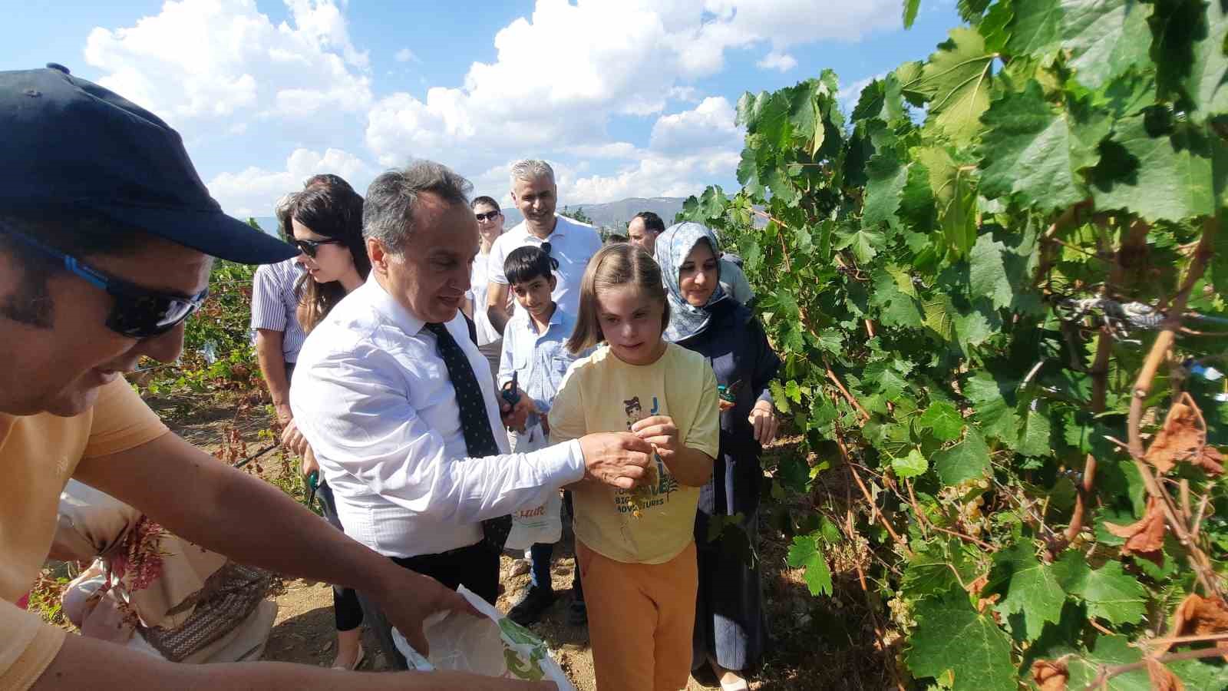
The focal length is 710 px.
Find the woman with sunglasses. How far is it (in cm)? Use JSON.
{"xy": [316, 296], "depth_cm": 252.6}
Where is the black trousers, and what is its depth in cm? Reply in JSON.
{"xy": [460, 568], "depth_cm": 189.3}
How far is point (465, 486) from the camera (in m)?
1.616
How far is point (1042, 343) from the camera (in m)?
1.149
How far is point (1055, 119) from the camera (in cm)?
90.4
